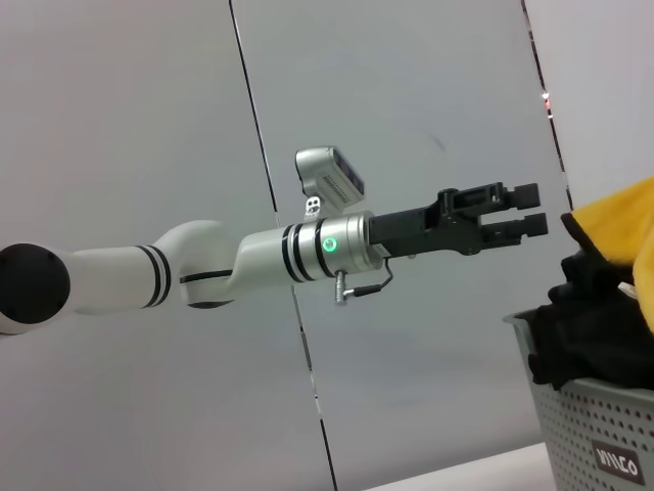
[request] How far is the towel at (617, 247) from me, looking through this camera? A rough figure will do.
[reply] about 18 inches
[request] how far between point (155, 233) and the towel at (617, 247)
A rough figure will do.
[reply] about 21 inches
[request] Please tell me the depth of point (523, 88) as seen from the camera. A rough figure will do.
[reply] about 33 inches
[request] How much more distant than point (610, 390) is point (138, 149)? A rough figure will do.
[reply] about 15 inches
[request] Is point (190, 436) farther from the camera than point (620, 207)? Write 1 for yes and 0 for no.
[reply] 1
